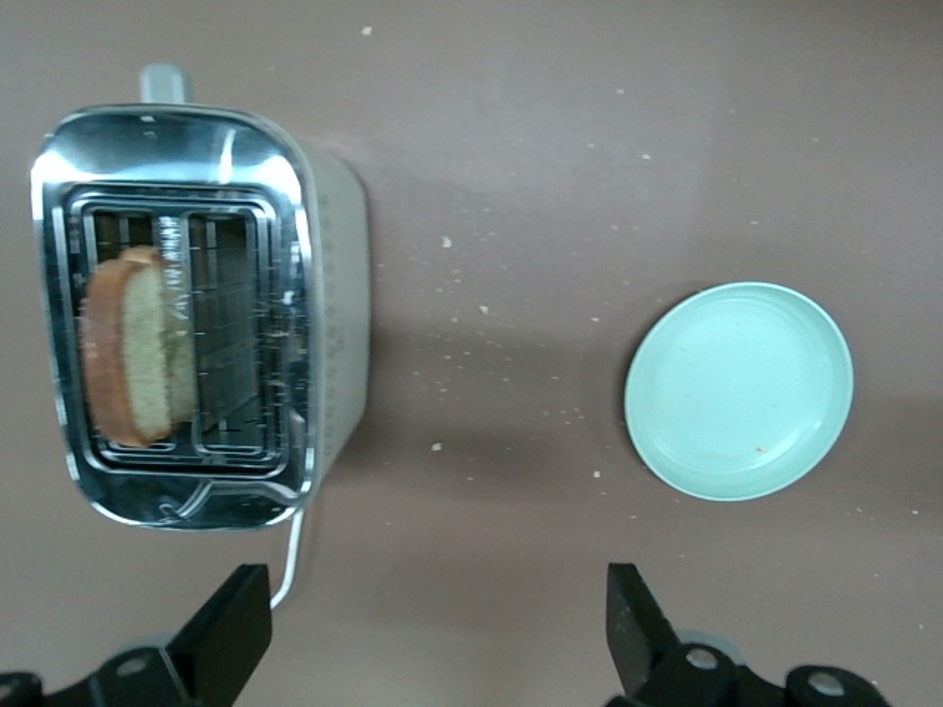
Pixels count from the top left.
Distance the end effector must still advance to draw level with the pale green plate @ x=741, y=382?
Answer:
13.8 inches
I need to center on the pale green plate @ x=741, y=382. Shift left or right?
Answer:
right
